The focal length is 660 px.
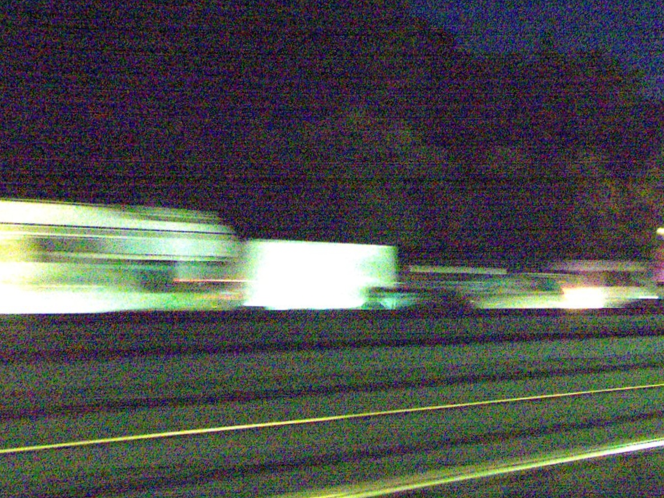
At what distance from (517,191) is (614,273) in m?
45.4

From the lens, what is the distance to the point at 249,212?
56.2 m

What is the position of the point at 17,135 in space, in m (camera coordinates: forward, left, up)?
(68.79, 30.54, 10.56)

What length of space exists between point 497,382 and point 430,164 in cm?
6895

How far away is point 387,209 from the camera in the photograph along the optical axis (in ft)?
171

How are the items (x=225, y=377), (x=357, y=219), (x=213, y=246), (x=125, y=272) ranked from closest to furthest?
(x=225, y=377) < (x=125, y=272) < (x=213, y=246) < (x=357, y=219)

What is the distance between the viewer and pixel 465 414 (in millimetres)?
3351

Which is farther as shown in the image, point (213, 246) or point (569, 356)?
point (213, 246)

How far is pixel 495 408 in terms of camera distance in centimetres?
344

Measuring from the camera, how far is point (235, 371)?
2.82m

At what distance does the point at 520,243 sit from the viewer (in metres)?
72.8

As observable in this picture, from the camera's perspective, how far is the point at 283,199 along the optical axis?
2254 inches

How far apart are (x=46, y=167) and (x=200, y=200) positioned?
62.5ft

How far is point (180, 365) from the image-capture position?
2715mm

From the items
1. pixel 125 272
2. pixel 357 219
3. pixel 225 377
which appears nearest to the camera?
pixel 225 377

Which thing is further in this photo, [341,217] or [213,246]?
[341,217]

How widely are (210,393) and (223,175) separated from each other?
52.4 meters

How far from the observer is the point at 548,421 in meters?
3.66

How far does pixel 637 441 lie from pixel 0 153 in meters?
74.1

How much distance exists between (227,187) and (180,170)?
493cm

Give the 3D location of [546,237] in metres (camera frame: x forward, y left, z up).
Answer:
(71.75, -24.11, 1.31)

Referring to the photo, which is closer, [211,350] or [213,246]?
[211,350]

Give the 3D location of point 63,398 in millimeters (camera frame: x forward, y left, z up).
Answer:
(2614, 1021, -553)
